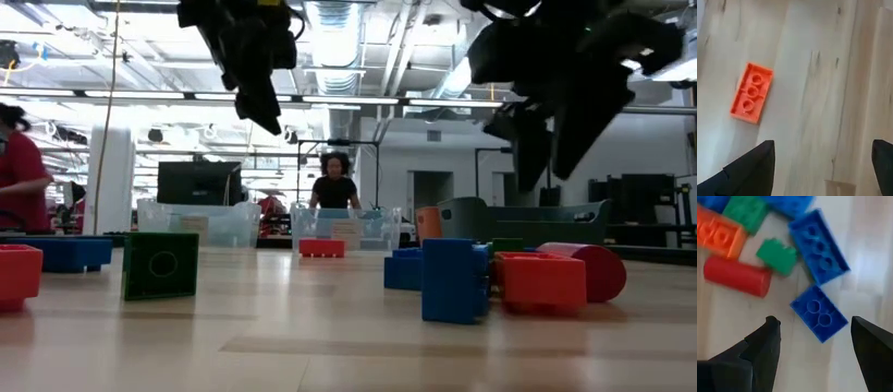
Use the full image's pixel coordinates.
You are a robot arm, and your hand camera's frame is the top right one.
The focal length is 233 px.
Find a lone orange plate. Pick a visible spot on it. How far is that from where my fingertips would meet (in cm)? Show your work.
Where the fingertips would meet: pixel (823, 152), depth ≈ 11.0 cm
Lone orange plate: pixel (751, 92), depth ≈ 26.6 cm
Forward = object depth - fingertip depth = 26.6 - 11.0 = 15.6 cm
Right of the fingertips ≈ -6.8 cm
Down from the fingertips ≈ -4.0 cm
Total distance = sqrt(forward^2 + right^2 + down^2) = sqrt(15.6^2 + (-6.8)^2 + (-4.0)^2) = 17.5 cm
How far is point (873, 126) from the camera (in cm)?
30.7
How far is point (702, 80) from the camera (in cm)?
27.5
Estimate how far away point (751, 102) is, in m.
0.26
